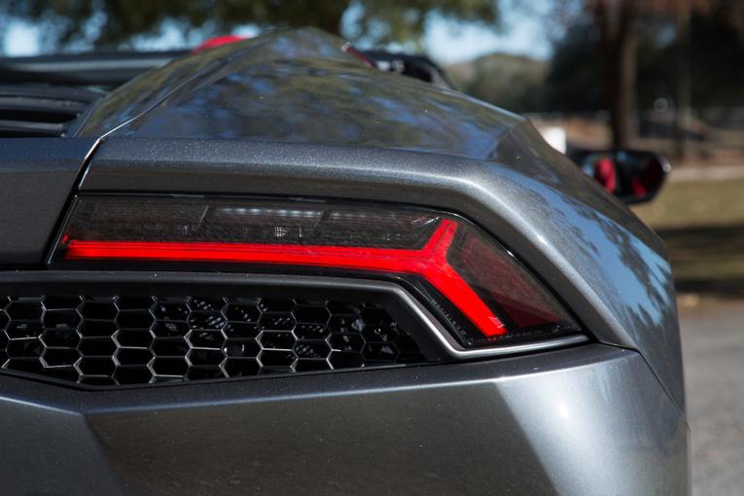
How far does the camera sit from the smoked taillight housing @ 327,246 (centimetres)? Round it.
141cm
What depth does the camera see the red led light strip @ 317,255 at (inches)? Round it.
56in
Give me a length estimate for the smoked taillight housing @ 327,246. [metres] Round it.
0.50m
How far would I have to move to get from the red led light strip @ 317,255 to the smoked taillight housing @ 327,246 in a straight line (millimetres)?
13mm
